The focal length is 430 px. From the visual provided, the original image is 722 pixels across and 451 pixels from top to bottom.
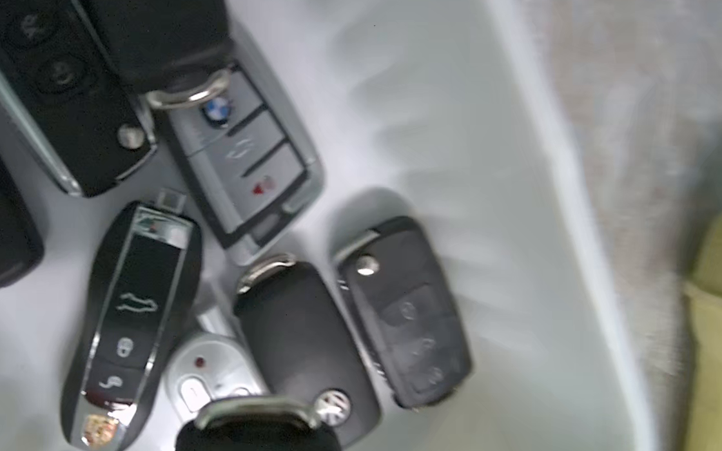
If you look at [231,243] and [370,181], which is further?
[370,181]

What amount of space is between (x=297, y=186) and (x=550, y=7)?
0.11m

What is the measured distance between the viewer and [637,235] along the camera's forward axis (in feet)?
0.69

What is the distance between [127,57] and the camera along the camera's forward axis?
10.2cm

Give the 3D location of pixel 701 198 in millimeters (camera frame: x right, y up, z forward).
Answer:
(135, 9, 220)

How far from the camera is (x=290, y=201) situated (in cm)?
13.6

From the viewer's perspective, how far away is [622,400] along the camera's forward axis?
4.83 inches

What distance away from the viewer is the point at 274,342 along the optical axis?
0.457 feet

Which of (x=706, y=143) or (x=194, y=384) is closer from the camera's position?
(x=194, y=384)

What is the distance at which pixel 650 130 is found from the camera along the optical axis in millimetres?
204

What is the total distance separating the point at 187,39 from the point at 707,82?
0.20 meters

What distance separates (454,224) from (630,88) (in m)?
0.10

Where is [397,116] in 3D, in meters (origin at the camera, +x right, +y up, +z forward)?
(0.009, 0.029, 0.134)

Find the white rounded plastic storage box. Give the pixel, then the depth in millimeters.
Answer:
[583,259], 112 millimeters

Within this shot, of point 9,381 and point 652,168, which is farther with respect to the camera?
point 652,168

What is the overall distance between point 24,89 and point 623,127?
0.21 m

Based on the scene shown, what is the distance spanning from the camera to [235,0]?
129 millimetres

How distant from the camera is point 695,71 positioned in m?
0.21
